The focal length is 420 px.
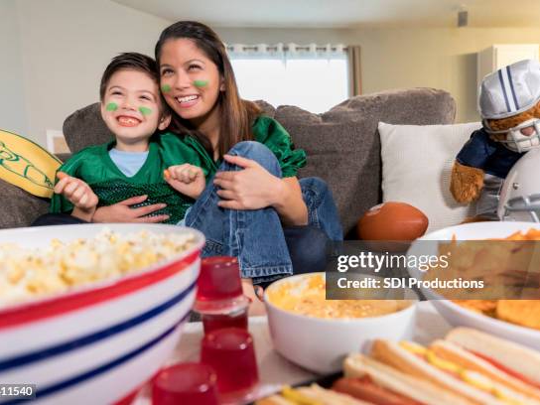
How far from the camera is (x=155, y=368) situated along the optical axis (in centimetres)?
35

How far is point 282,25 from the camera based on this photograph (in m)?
4.89

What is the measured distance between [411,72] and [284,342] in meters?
5.51

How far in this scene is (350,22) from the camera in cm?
486

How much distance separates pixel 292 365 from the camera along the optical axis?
17.1 inches

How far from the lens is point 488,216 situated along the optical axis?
122 centimetres

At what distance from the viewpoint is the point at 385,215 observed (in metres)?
1.30

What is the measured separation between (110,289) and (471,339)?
1.01 ft

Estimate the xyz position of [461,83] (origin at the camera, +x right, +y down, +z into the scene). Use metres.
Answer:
(2.46, -1.53, 5.39)

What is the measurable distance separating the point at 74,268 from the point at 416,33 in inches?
225

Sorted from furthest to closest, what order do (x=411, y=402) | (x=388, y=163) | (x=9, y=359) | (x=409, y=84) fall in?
1. (x=409, y=84)
2. (x=388, y=163)
3. (x=411, y=402)
4. (x=9, y=359)

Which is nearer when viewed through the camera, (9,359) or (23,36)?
(9,359)

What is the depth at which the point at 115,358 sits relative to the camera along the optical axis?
0.97ft

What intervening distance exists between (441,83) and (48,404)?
585 centimetres

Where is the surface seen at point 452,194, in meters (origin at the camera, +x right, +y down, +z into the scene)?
(0.59, -0.03, 1.35)

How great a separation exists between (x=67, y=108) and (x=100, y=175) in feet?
7.81

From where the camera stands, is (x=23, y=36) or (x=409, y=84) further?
(x=409, y=84)

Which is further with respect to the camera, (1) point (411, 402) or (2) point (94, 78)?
(2) point (94, 78)

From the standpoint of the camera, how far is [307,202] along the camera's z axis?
1.31m

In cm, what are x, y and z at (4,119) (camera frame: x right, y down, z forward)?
(-170, -53, 269)

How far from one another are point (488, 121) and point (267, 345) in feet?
2.90

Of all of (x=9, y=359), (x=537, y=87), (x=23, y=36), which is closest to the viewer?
(x=9, y=359)

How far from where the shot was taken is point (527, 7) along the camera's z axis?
454 cm
